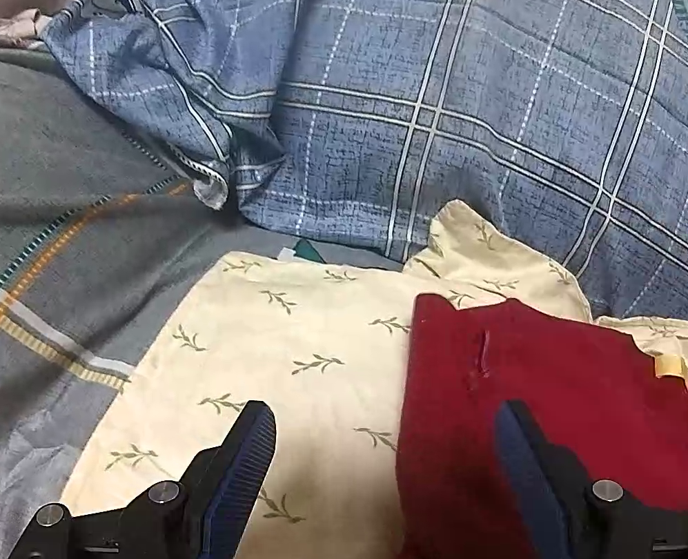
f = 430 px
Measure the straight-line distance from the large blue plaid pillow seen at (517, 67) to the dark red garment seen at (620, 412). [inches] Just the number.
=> 9.3
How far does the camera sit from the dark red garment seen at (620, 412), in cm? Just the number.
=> 20.0
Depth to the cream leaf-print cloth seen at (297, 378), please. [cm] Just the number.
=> 19.6
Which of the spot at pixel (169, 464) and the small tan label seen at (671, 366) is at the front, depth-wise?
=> spot at pixel (169, 464)
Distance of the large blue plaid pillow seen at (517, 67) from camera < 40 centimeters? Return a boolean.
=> true
